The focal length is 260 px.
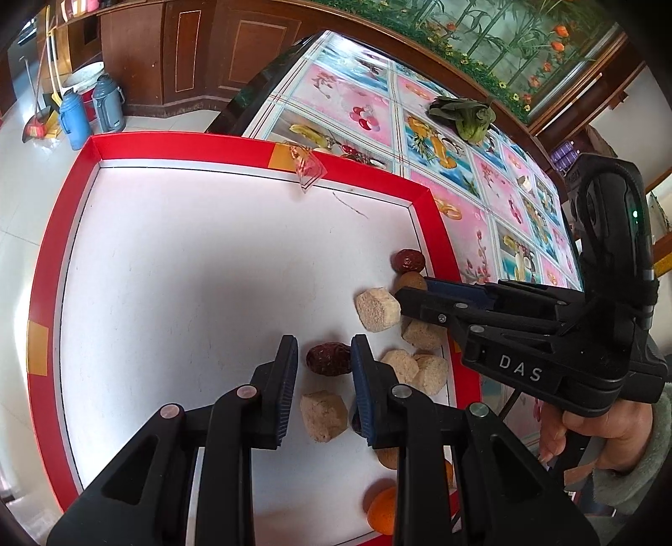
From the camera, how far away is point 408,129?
29.1 cm

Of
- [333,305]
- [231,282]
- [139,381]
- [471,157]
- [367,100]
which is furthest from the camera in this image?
[471,157]

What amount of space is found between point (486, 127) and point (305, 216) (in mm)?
386

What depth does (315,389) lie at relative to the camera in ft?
0.429

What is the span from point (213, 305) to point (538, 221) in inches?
22.43

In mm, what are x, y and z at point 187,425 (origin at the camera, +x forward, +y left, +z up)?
(63, 43, -47)

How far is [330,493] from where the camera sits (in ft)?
0.357

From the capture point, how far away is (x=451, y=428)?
0.203 ft

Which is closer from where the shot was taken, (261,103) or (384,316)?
(384,316)

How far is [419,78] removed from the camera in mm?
400

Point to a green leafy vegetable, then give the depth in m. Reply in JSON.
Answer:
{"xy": [466, 116], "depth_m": 0.310}

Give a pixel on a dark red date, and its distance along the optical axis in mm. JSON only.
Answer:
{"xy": [329, 358], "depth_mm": 126}

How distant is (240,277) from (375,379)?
0.293 ft

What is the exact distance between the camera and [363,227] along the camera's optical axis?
0.609 feet

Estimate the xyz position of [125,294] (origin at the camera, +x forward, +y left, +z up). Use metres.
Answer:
(0.106, 0.103, -0.010)

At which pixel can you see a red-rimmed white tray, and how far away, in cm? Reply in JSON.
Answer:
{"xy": [139, 141], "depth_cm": 11.3}

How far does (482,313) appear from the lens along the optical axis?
0.365ft

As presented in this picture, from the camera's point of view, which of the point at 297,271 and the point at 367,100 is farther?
the point at 367,100

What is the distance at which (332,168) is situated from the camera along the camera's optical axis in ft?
0.557

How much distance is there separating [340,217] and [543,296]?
0.500ft
